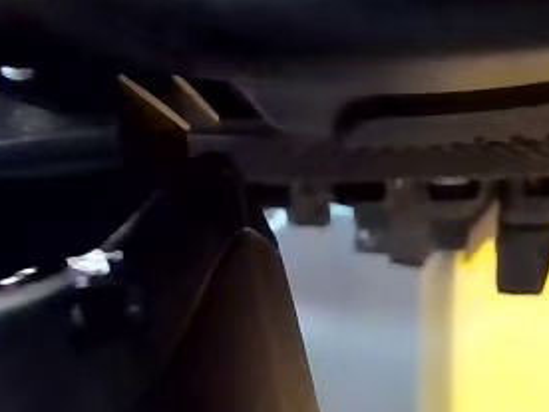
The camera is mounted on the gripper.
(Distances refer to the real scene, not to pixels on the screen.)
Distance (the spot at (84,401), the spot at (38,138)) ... 2.4cm.
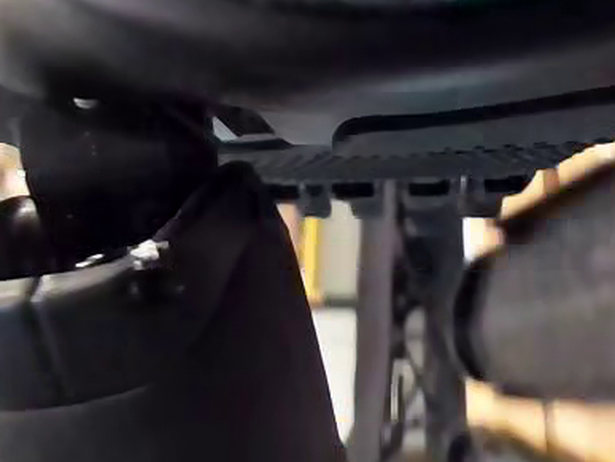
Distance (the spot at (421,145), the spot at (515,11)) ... 2.3cm.
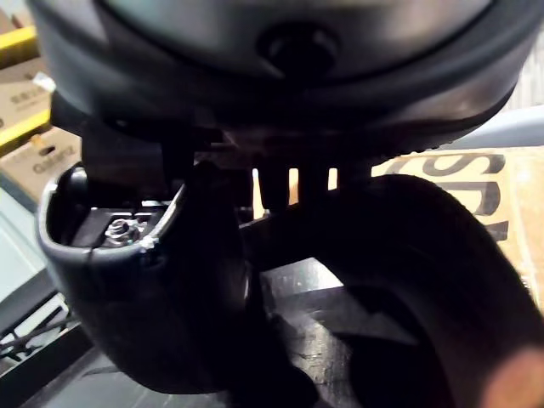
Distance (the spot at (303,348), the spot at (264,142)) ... 6.4cm.
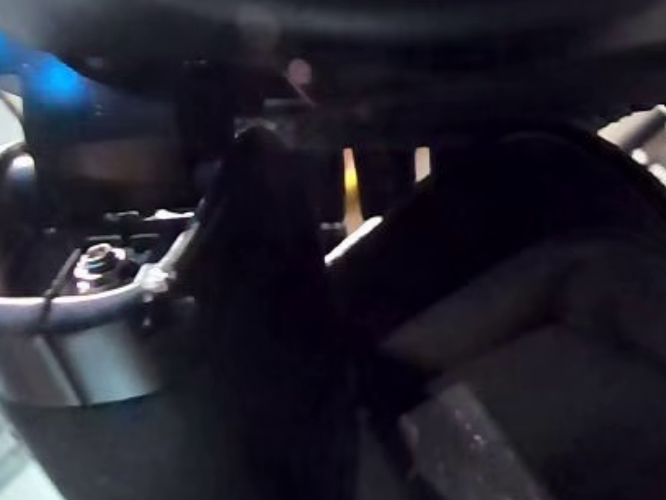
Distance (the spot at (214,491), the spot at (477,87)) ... 6.0cm.
